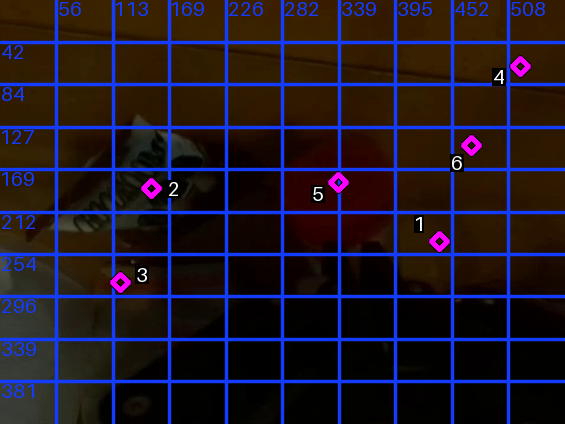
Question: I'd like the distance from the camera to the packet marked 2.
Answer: 197 mm.

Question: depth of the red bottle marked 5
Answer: 183 mm.

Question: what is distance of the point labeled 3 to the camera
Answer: 291 mm.

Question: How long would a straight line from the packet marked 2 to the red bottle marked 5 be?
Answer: 85 mm.

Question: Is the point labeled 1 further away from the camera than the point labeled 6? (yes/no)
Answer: Yes.

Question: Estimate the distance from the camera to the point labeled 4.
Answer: 179 mm.

